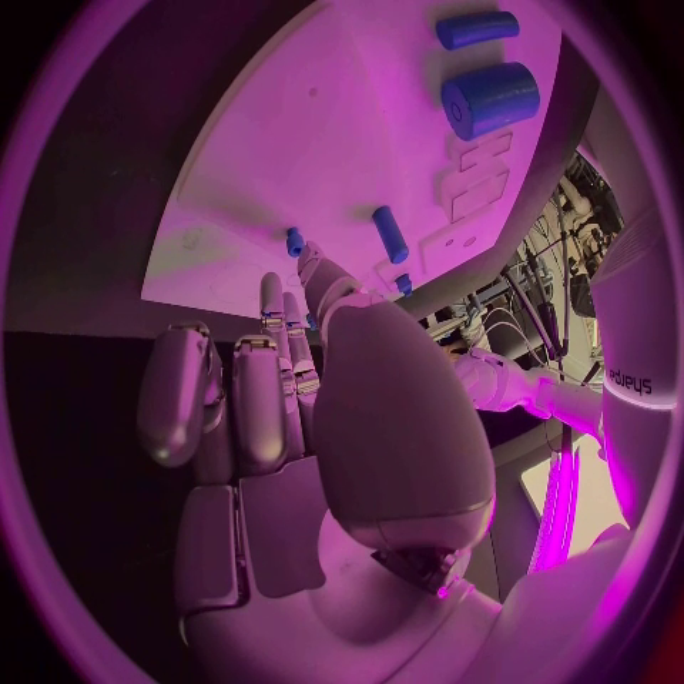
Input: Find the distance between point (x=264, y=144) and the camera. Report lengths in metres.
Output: Somewhere near 0.08 metres.
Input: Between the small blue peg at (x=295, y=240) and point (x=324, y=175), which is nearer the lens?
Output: Should be point (x=324, y=175).
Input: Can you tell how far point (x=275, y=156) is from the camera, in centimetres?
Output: About 9 centimetres from the camera.
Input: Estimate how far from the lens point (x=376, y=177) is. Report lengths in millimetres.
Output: Point (x=376, y=177) sits about 120 millimetres away.
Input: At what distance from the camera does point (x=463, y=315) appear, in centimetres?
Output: Close to 138 centimetres.
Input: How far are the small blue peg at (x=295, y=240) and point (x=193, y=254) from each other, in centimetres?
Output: 8 centimetres
